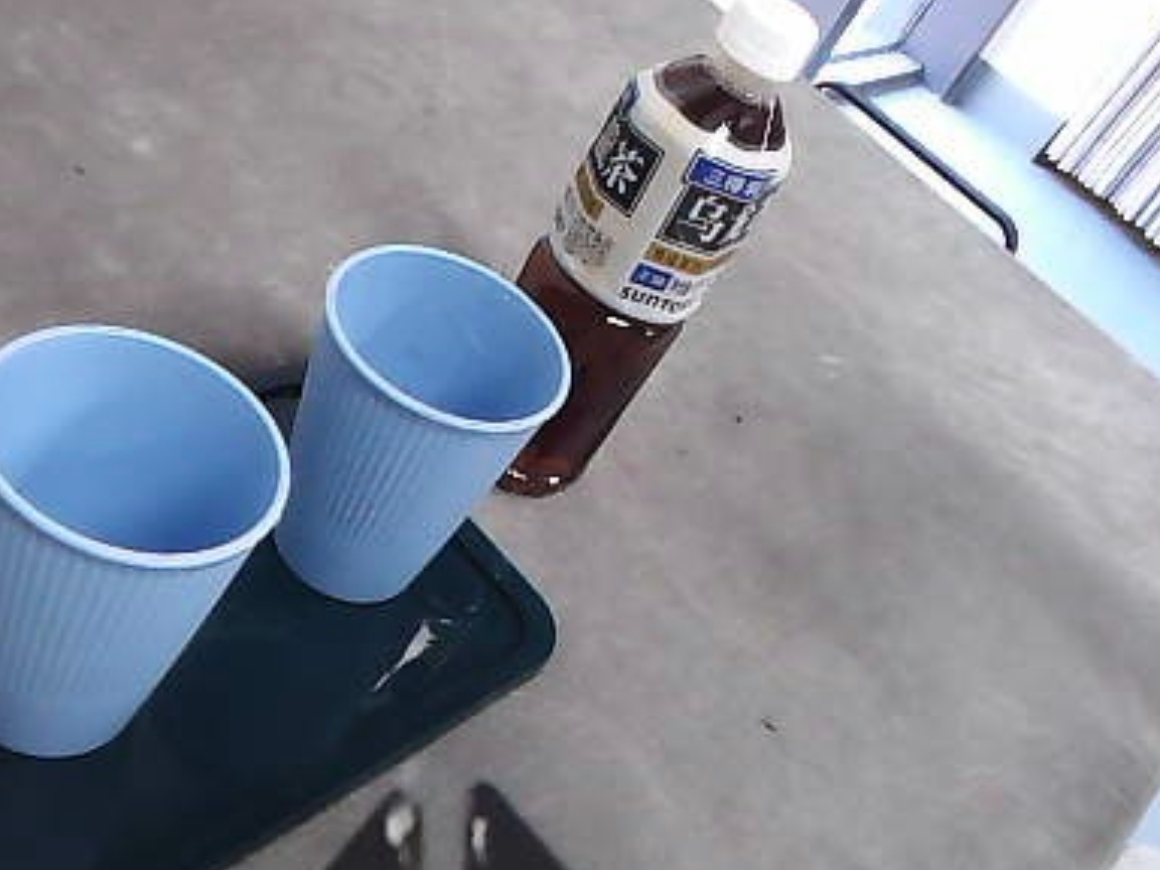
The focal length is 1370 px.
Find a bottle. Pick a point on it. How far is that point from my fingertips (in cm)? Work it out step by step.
Where the fingertips would meet: pixel (456, 831), depth ≈ 12.3 cm
Bottle: pixel (687, 158), depth ≈ 46.0 cm
Ahead = object depth - fingertip depth = 46.0 - 12.3 = 33.7 cm
Right of the fingertips ≈ 8.0 cm
Down from the fingertips ≈ -14.5 cm
Distance = sqrt(ahead^2 + right^2 + down^2) = sqrt(33.7^2 + 8.0^2 + (-14.5)^2) = 37.5 cm
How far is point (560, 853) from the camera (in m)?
0.459
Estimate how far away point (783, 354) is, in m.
0.737
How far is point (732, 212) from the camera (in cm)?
47.3
